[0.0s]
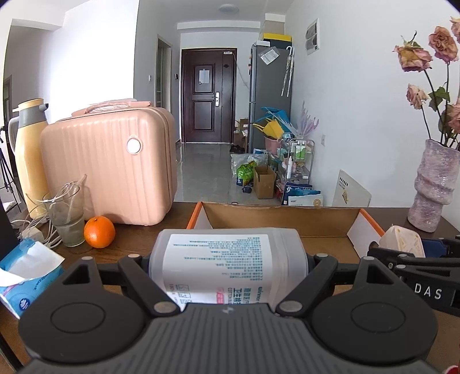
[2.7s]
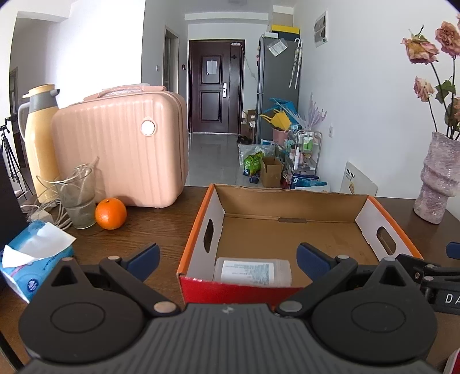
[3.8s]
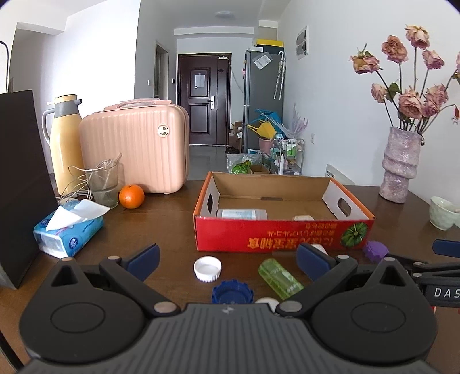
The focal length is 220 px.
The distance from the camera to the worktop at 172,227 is 1.4 feet.
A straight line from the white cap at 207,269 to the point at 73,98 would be 2.1 feet long.
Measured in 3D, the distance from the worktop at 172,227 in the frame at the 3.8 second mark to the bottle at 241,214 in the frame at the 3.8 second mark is 0.5 feet.
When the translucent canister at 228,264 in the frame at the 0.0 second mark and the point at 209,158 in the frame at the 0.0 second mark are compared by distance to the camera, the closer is the translucent canister at 228,264 in the frame at the 0.0 second mark.
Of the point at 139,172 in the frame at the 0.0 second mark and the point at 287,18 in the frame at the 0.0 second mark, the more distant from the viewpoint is the point at 287,18 in the frame at the 0.0 second mark.
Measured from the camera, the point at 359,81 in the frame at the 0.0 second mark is 3.4 feet away.
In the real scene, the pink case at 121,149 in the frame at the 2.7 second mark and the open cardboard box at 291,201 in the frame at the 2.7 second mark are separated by 1.1 feet, point to point.
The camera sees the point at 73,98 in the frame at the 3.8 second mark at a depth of 1.6 feet.
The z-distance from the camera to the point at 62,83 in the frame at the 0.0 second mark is 6.7 feet.
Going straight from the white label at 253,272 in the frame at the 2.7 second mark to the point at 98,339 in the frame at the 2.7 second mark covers 0.6 feet.
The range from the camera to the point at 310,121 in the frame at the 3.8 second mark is 6.2 feet.
